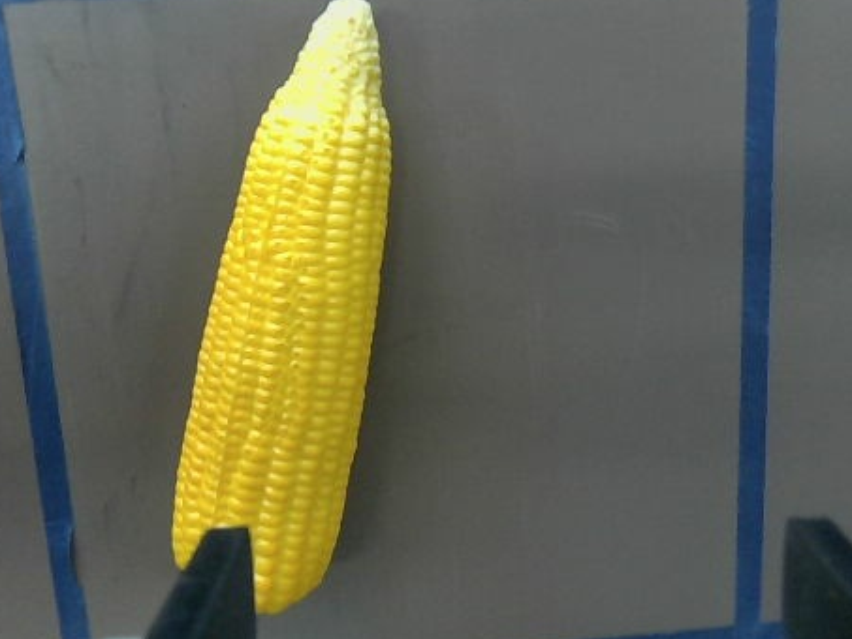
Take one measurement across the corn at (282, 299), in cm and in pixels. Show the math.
Actual span ~ 4.9 cm
Opposite edges: (215, 287), (372, 316)
Span in pixels = sqrt((372 - 215)**2 + (316 - 287)**2) = 160 px
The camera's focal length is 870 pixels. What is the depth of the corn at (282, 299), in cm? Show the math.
Depth = focal length * actual span / span in pixels = 870 * 4.9 / 160 = 26.6 cm
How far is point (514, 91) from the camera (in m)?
0.285
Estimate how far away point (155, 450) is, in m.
0.300
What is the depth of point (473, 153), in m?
0.288
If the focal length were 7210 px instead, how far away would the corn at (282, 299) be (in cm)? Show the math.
Depth = focal length * actual span / span in pixels = 7210 * 4.9 / 160 = 220.8 cm
